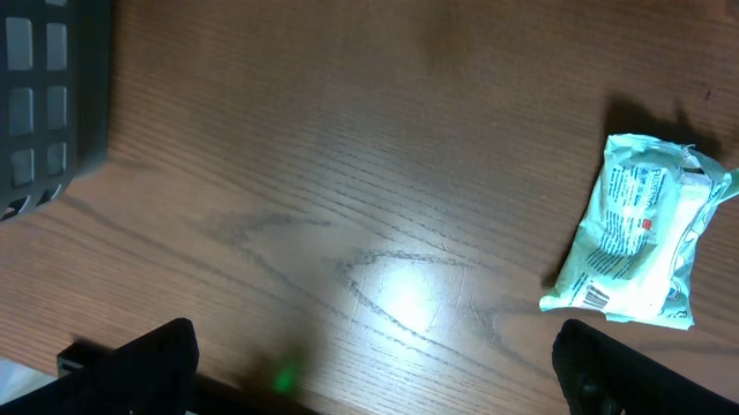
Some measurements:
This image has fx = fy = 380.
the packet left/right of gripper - Right
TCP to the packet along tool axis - 115 millimeters
